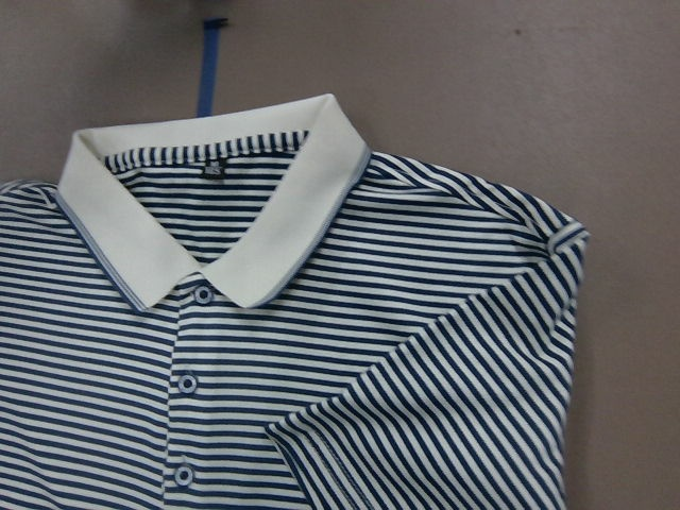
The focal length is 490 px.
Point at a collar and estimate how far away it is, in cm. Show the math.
Pixel: (135, 250)
Edge pixels: (78, 231), (345, 192)
Span in pixels = sqrt((345 - 78)^2 + (231 - 192)^2) = 270 px
Actual span ≈ 16.5 cm
Distance from the camera = focal length * actual span / span in pixels = 490 * 16.5 / 270 = 29.9 cm
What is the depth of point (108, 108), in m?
0.319
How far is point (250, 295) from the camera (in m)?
0.271
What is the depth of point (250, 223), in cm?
29.4
